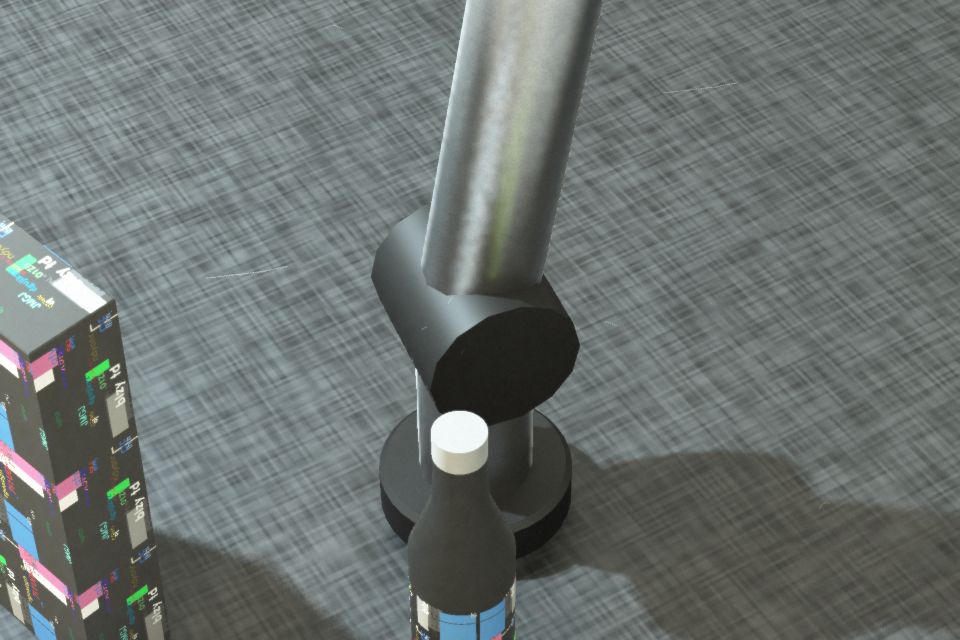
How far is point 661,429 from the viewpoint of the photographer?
1.532 m

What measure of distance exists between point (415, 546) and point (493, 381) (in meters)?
0.122

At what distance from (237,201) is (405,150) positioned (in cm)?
13.4

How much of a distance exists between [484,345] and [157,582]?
24.5cm

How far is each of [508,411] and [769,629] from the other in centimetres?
21.4

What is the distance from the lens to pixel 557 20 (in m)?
1.196

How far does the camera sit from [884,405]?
60.86 inches

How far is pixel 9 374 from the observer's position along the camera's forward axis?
3.985ft

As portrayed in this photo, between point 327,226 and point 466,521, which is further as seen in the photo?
point 327,226

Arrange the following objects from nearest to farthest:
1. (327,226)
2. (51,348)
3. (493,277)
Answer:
(51,348)
(493,277)
(327,226)

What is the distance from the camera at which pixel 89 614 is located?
133.7cm

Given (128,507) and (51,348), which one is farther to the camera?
(128,507)

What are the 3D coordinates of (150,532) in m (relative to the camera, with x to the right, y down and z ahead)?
(-0.190, 0.123, 1.341)

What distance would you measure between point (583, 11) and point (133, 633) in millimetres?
469

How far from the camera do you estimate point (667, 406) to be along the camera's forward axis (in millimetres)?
1546

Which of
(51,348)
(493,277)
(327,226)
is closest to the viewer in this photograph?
(51,348)

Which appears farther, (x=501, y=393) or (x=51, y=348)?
(x=501, y=393)

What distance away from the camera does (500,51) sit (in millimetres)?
1213

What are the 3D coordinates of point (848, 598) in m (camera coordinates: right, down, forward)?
(0.227, 0.172, 1.431)

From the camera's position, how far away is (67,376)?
121.3 centimetres

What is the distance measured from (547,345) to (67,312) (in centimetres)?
28.9

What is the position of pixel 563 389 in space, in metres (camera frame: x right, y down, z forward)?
(0.056, 0.047, 1.558)

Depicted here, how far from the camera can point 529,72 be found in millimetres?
1217
